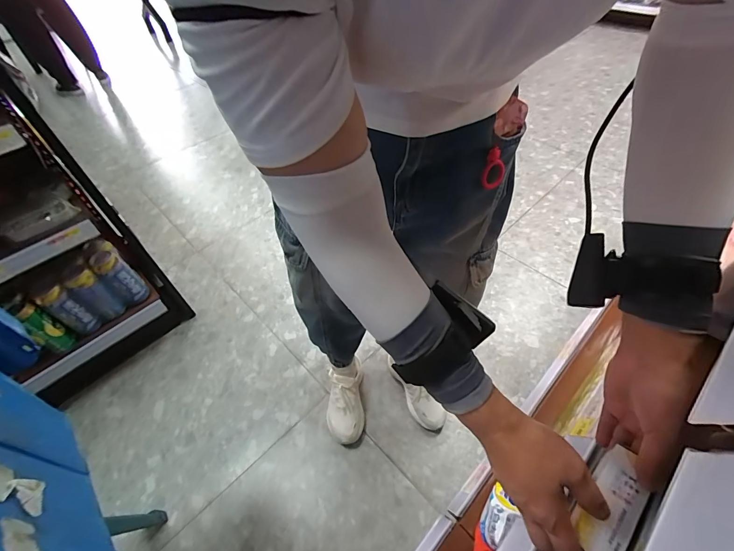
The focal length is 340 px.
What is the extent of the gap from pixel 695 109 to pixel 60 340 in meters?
1.242

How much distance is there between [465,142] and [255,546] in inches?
36.18

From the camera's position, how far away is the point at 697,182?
0.847ft

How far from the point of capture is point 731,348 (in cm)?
19.4

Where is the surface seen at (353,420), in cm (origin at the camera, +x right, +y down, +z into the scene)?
(-3.4, 36.4, 86.4)

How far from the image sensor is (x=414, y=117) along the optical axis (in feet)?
1.182

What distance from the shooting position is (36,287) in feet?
2.761

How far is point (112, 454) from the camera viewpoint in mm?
888

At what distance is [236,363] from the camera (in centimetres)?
103.7

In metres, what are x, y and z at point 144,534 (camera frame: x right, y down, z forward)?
(-0.498, 0.581, 0.768)

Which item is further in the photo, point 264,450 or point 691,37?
point 264,450

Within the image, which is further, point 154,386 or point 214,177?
point 214,177

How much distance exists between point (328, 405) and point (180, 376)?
18.04 inches

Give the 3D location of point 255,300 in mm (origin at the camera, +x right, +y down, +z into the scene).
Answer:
(-390, 89, 1196)

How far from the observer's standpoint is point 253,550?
76.2 cm

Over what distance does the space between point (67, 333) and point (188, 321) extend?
317 millimetres

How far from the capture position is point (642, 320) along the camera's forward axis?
0.302 metres

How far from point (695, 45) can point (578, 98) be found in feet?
7.556

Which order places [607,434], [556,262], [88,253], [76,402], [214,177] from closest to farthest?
[607,434]
[88,253]
[76,402]
[556,262]
[214,177]

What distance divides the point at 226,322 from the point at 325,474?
0.580 metres

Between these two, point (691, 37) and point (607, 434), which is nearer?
point (691, 37)

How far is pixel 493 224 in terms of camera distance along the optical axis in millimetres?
543

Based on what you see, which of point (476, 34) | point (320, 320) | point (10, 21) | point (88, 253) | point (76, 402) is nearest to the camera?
point (476, 34)
